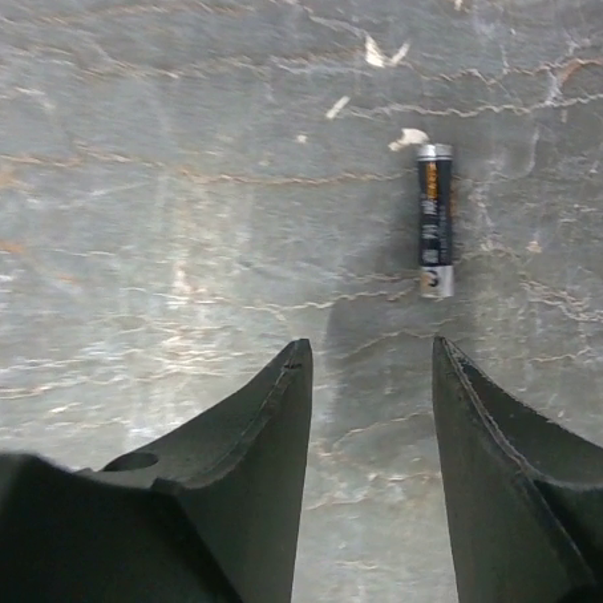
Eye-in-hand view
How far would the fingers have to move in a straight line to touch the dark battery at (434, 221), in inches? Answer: 1.6 in
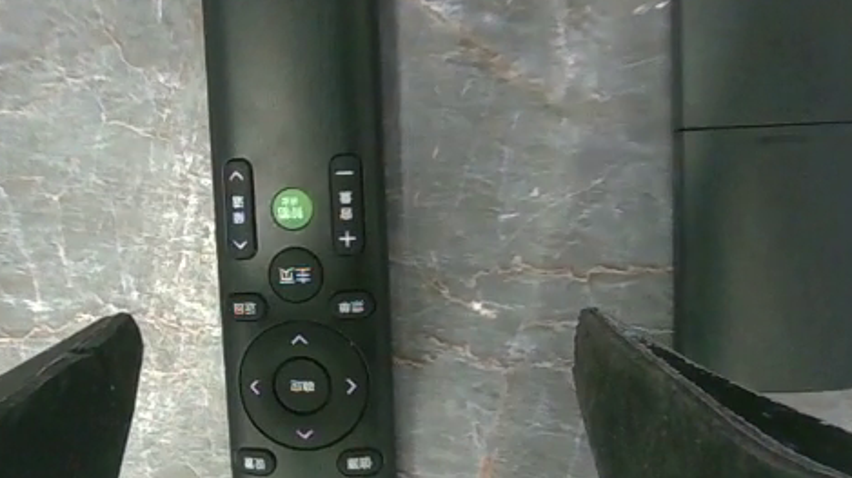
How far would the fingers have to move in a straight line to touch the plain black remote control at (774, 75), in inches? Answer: 4.0 in
